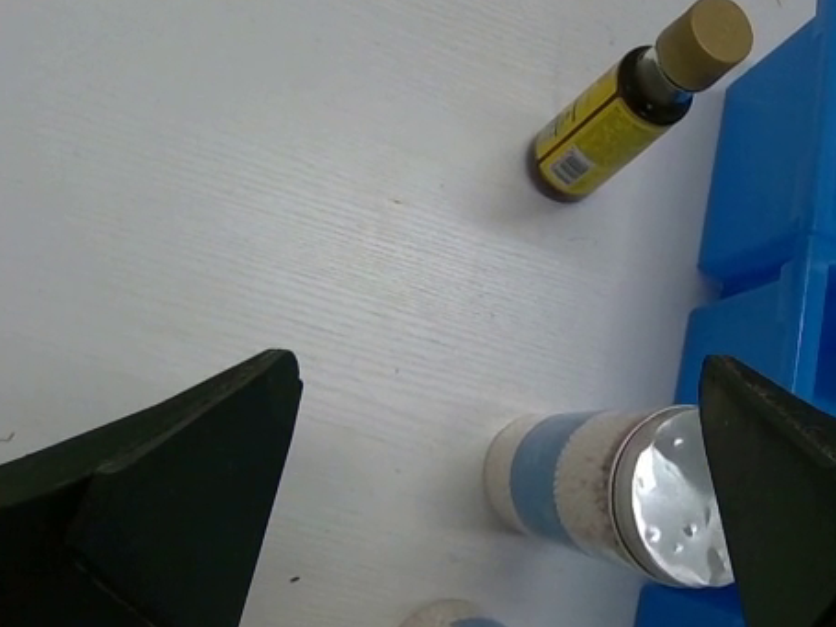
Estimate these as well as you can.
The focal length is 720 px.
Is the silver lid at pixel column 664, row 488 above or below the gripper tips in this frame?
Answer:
below
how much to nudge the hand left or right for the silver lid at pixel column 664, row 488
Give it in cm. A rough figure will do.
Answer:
5 cm to the right
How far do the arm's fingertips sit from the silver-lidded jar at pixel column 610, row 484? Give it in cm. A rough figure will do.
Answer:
10 cm
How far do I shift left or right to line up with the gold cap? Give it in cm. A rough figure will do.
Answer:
7 cm to the right
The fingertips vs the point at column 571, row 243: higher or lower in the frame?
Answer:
lower
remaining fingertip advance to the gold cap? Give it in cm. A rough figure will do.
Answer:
16 cm
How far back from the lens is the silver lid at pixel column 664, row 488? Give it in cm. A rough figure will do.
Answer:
23 cm
